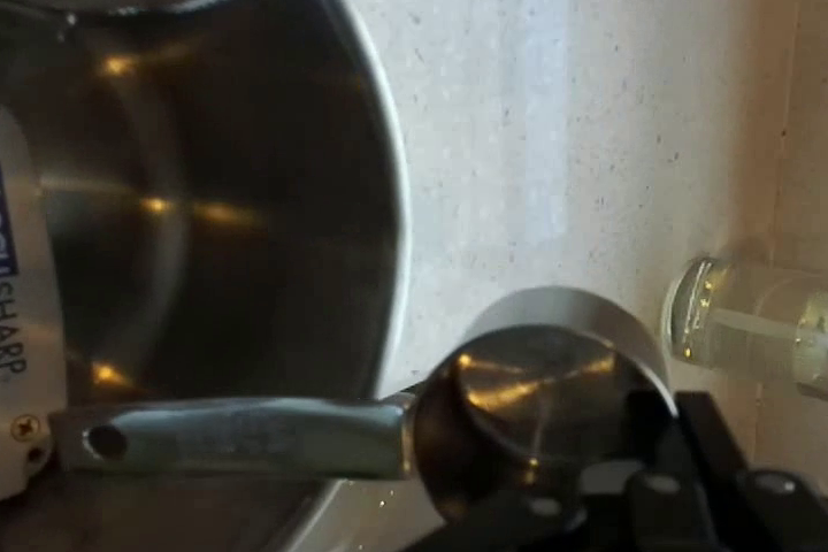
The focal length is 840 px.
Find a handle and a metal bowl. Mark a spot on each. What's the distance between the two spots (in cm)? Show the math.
Handle: at (269, 436), depth ≈ 17.6 cm
Metal bowl: at (208, 125), depth ≈ 23.0 cm
Gap across the image ≈ 8.6 cm
Depth gap = 23.0 − 17.6 = 5.4 cm
Total distance = √(gap across the image² + depth gap²) = √(8.6² + 5.4²) = 10.2 cm
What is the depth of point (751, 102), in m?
0.541
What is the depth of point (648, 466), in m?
0.139
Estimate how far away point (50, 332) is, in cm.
22.7
